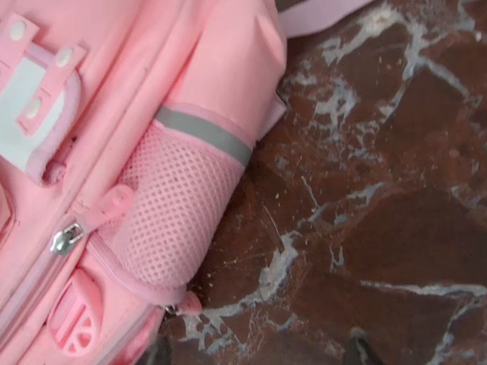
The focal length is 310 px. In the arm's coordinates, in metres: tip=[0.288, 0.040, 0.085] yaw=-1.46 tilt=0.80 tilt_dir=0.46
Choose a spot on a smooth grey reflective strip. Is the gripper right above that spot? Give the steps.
Smooth grey reflective strip: at (190, 125)
Spot straight below the gripper: (306, 314)
Error right in the image ≈ -0.043 m
Error up in the image ≈ 0.086 m
Image right, in the arm's axes = (cos(yaw), sin(yaw)) = (cos(-1.46), sin(-1.46)) = (0.111, -0.994)
Image up, in the arm's axes = (-sin(yaw), cos(yaw)) = (0.994, 0.111)
Move = error right * image right + error up * image up = -0.043 * (0.111, -0.994) + 0.086 * (0.994, 0.111) = (0.081, 0.052) m
Goal = tip + move = (0.288, 0.040) + (0.081, 0.052) = (0.369, 0.092) m
Length of the move = sqrt(0.081^2 + 0.052^2) = 0.096 m
Lined up (within 0.02 m)? 0.096 >= 0.02, so no
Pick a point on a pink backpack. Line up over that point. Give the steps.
Pink backpack: at (54, 104)
Spot straight below the gripper: (306, 314)
Error right in the image ≈ -0.108 m
Error up in the image ≈ 0.096 m
Image right, in the arm's axes = (cos(yaw), sin(yaw)) = (cos(-1.46), sin(-1.46)) = (0.111, -0.994)
Image up, in the arm's axes = (-sin(yaw), cos(yaw)) = (0.994, 0.111)
Move = error right * image right + error up * image up = -0.108 * (0.111, -0.994) + 0.096 * (0.994, 0.111) = (0.083, 0.118) m
Goal = tip + move = (0.288, 0.040) + (0.083, 0.118) = (0.371, 0.158) m
Length of the move = sqrt(0.083^2 + 0.118^2) = 0.144 m
Lined up before the move (within 0.02 m)? 0.144 >= 0.02, so no
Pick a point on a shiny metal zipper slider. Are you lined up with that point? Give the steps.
Shiny metal zipper slider: at (72, 233)
Spot straight below the gripper: (306, 314)
Error right in the image ≈ -0.103 m
Error up in the image ≈ 0.038 m
Image right, in the arm's axes = (cos(yaw), sin(yaw)) = (cos(-1.46), sin(-1.46)) = (0.111, -0.994)
Image up, in the arm's axes = (-sin(yaw), cos(yaw)) = (0.994, 0.111)
Move = error right * image right + error up * image up = -0.103 * (0.111, -0.994) + 0.038 * (0.994, 0.111) = (0.026, 0.107) m
Goal = tip + move = (0.288, 0.040) + (0.026, 0.107) = (0.314, 0.147) m
Length of the move = sqrt(0.026^2 + 0.107^2) = 0.110 m
Lined up (within 0.02 m)? 0.110 >= 0.02, so no
